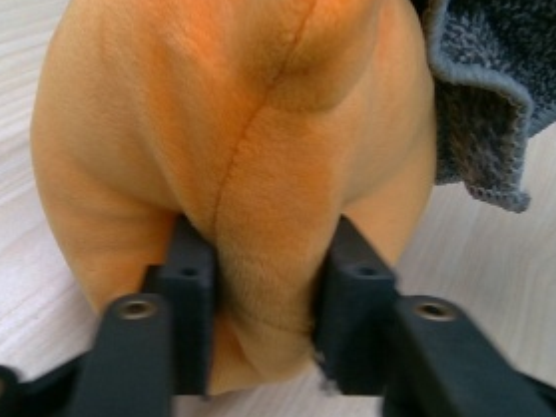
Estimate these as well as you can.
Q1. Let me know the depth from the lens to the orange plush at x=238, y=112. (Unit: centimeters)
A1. About 6.9 centimeters.

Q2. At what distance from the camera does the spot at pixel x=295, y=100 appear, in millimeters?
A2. About 67 millimeters.

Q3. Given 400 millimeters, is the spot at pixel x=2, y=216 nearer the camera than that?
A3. Yes.

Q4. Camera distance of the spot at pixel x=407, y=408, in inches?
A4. About 2.6 inches.

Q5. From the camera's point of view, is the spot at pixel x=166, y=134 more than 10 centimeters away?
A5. No.

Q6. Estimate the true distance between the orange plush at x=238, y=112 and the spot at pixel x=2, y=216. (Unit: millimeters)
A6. About 133 millimeters.

